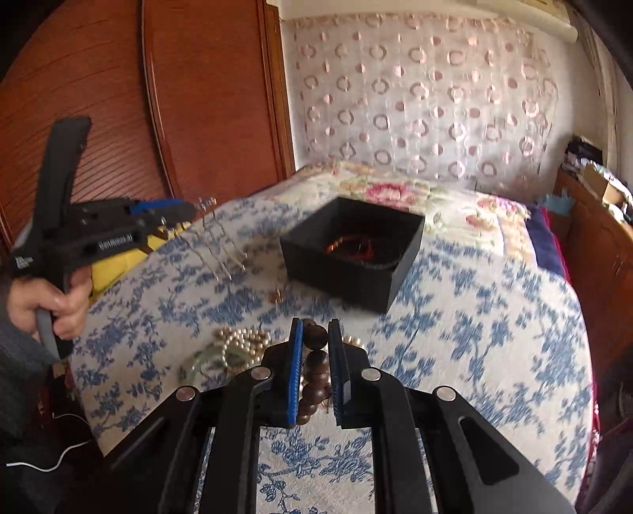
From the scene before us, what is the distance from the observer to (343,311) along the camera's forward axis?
0.247 m

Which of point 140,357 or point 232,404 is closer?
point 232,404

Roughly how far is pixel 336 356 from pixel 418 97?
2.087 m

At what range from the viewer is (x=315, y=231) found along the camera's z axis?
305 mm

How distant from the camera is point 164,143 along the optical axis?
0.706m

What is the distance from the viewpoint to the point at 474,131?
4.543 feet

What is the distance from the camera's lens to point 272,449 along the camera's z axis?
144 mm

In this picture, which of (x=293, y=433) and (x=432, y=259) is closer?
(x=293, y=433)

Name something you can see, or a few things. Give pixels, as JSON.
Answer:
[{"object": "pale green bangle", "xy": [198, 362]}, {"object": "brown bead bracelet", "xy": [315, 370]}]

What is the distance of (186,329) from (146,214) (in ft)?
0.462

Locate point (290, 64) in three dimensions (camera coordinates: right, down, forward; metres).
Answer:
(-0.231, -1.895, 1.689)

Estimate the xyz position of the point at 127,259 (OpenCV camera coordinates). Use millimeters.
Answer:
(-500, -20, 511)

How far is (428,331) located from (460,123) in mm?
1967

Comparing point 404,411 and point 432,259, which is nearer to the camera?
point 404,411

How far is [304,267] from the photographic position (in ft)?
0.857

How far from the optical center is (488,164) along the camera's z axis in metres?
1.471

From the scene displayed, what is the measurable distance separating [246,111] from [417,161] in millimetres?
1447

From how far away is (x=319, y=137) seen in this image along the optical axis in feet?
6.820
